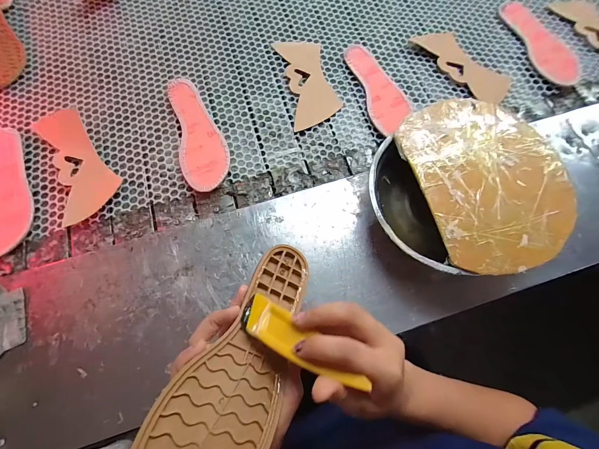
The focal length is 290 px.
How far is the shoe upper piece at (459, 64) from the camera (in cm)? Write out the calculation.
Edges: (417, 36), (502, 100)
Physical span ≈ 20.5 cm
Apparent span = √((502 − 417)² + (100 − 36)²) = 106 px
Depth = focal length × physical span ÷ apparent span = 290 × 20.5 ÷ 106 = 56.1 cm
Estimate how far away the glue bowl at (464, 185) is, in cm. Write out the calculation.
Edges: (369, 188), (574, 188)
Physical span ≈ 29.2 cm
Apparent span = 574 − 369 = 205 px
Depth = focal length × physical span ÷ apparent span = 290 × 29.2 ÷ 205 = 41.3 cm
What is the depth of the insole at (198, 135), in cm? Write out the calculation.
Edges: (188, 79), (208, 192)
Physical span ≈ 19.8 cm
Apparent span = √((208 − 188)² + (192 − 79)²) = 115 px
Depth = focal length × physical span ÷ apparent span = 290 × 19.8 ÷ 115 = 49.9 cm
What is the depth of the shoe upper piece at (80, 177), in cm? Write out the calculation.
Edges: (62, 109), (95, 213)
Physical span ≈ 18.5 cm
Apparent span = √((95 − 62)² + (213 − 109)²) = 109 px
Depth = focal length × physical span ÷ apparent span = 290 × 18.5 ÷ 109 = 49.2 cm
